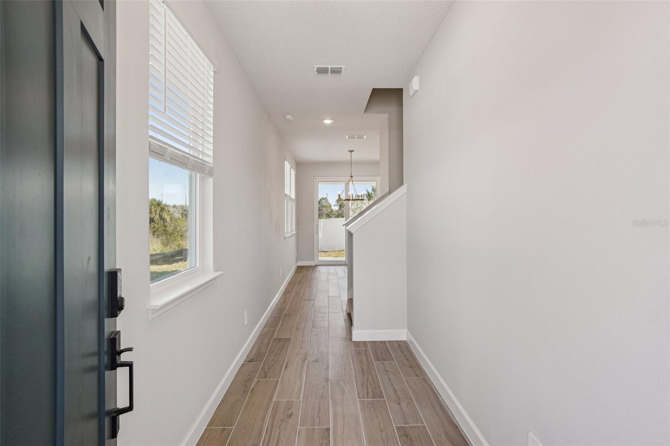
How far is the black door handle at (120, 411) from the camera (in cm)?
111.2
